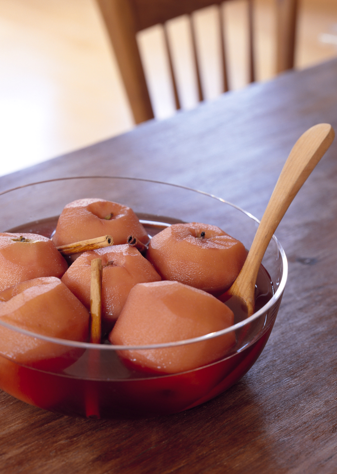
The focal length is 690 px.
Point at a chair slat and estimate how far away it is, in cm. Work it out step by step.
Position in the image: (222, 48)
Edge pixels: (220, 4), (226, 91)
Apparent size = sqrt((226 - 220)**2 + (91 - 4)**2) = 87 px
Physical size ~ 14.7 cm
Distance from the camera = focal length * physical size / apparent size = 690 * 14.7 / 87 = 116.6 cm
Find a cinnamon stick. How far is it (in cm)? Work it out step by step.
Position in the image: (96, 300)
Edge pixels: (95, 343), (96, 258)
Apparent size = sqrt((96 - 95)**2 + (343 - 258)**2) = 85 px
Physical size ~ 5.2 cm
Distance from the camera = focal length * physical size / apparent size = 690 * 5.2 / 85 = 42.2 cm
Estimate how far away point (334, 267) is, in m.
0.610
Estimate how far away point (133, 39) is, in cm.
101.4
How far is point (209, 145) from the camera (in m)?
0.842
